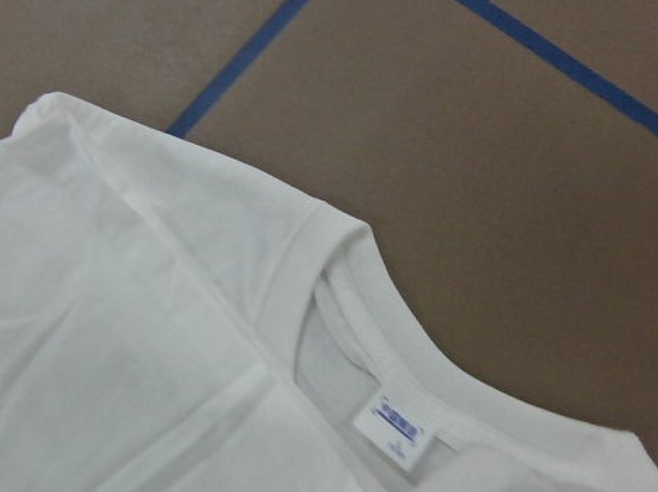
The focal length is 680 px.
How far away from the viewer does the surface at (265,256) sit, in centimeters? 32.5
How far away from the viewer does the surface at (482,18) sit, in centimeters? 34.8
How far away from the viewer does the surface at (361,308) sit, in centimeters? 31.5
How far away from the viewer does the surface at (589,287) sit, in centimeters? 31.5
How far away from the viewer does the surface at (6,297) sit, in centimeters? 32.9
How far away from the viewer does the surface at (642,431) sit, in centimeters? 30.0
